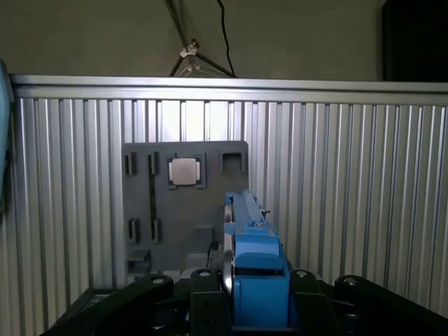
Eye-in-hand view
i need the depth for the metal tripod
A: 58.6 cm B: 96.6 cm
B: 96.6 cm
